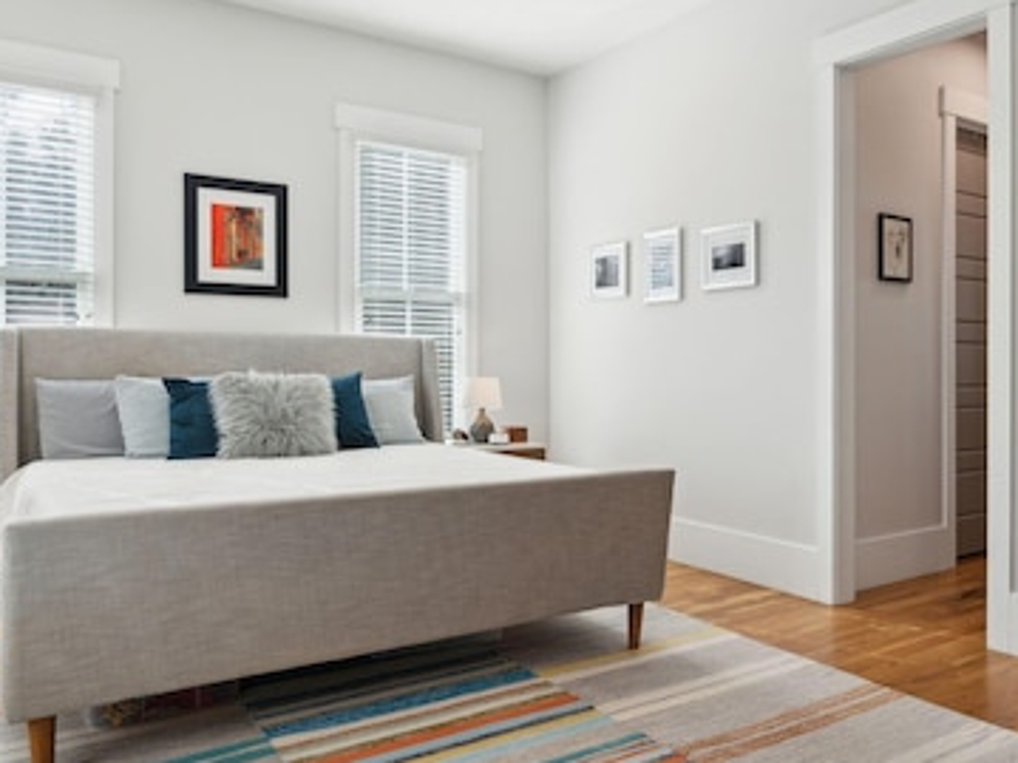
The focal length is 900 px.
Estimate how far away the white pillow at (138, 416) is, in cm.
391.3
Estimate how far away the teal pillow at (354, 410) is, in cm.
430.9
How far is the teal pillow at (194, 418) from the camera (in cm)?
388.1
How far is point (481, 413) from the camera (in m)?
5.05
